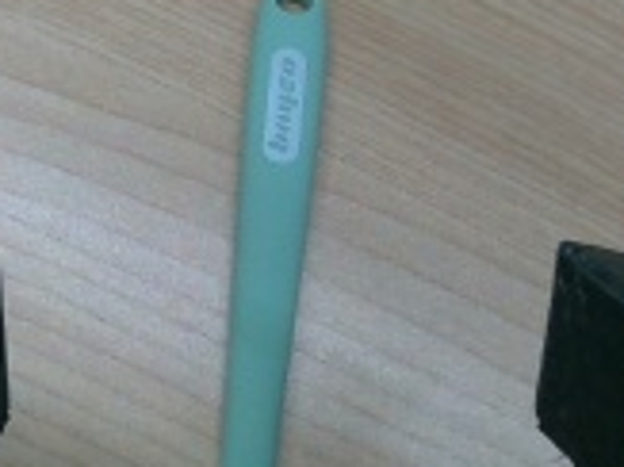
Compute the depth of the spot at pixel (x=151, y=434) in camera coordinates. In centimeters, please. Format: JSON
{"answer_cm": 15}
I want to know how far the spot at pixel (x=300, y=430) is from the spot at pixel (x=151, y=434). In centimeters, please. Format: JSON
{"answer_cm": 3}
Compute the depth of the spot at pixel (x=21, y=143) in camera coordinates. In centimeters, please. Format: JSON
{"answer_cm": 16}
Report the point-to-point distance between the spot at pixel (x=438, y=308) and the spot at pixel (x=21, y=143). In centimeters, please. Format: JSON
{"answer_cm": 9}
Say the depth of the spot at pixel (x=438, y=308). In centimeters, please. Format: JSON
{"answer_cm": 17}
